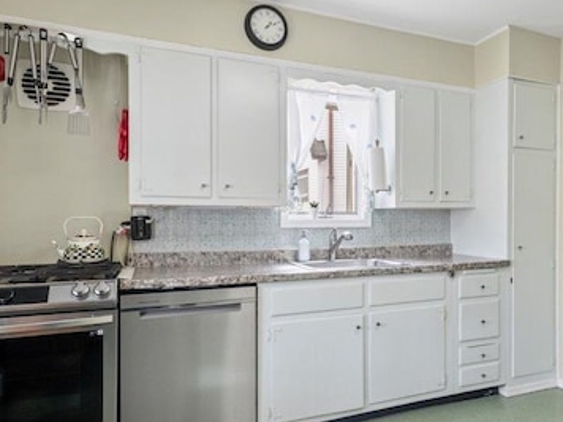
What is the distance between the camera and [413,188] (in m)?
3.49

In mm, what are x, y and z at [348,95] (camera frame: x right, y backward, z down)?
(536, -3696, -893)

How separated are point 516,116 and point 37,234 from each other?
10.6 ft

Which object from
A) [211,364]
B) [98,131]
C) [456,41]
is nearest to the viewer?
[211,364]

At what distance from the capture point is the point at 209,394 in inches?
103

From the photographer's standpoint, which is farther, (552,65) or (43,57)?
(552,65)

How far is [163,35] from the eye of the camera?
2975mm

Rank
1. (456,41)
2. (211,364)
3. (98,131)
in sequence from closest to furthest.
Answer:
(211,364) < (98,131) < (456,41)

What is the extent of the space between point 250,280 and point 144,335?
0.59 m

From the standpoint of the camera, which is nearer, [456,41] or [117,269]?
[117,269]

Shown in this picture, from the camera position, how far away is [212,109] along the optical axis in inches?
118

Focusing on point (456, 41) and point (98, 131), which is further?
point (456, 41)

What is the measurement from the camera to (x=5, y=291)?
227 centimetres

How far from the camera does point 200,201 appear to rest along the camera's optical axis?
297cm

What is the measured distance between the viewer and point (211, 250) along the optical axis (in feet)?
10.7

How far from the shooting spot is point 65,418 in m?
2.34

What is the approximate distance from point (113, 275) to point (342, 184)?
187 cm

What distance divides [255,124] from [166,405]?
170cm

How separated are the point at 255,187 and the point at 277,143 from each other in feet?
1.06

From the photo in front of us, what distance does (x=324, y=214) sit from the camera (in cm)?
364

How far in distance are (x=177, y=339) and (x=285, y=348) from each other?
614 millimetres

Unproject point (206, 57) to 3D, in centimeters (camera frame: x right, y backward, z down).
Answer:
(-43, -301, -92)

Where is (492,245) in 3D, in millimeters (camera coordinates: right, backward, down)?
(1610, -3438, 266)
